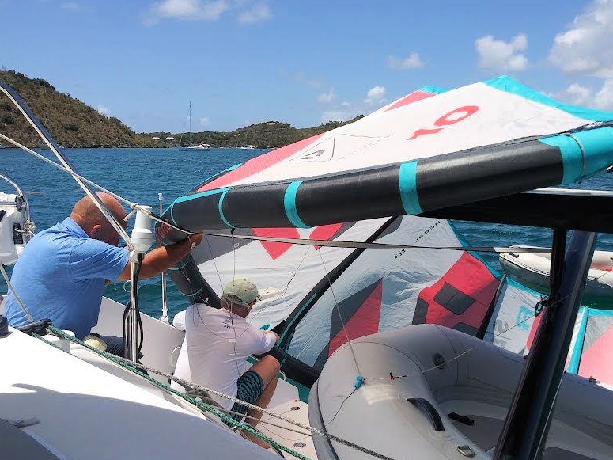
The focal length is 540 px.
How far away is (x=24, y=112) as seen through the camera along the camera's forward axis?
7.18 feet

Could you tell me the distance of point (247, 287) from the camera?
296 cm

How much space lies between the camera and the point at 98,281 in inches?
109

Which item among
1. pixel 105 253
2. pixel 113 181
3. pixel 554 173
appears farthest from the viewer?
pixel 113 181

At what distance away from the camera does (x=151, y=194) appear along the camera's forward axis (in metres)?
19.6

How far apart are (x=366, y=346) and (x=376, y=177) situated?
5.29ft

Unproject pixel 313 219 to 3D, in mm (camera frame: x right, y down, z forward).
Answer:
(21, -29, 1506)

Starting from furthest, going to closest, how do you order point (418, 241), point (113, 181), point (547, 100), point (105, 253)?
point (113, 181)
point (418, 241)
point (105, 253)
point (547, 100)

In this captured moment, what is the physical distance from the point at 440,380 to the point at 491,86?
1.55 m

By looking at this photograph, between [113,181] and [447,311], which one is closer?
[447,311]

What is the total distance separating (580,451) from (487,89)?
1716 millimetres

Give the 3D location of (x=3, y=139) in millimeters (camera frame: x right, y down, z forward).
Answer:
(-1240, -371, 2300)

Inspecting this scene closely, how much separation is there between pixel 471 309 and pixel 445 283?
28 cm

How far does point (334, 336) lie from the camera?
3869 millimetres

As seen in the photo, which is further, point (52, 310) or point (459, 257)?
point (459, 257)

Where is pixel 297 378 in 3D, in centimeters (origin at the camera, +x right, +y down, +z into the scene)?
(-6, 104, 383)

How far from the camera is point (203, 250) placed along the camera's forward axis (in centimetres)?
366

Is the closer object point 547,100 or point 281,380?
point 547,100

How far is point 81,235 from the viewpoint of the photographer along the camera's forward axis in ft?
9.00

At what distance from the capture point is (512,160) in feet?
4.14

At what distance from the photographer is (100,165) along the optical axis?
46.5 meters

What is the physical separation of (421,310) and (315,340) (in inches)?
31.8

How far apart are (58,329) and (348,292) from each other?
2.04m
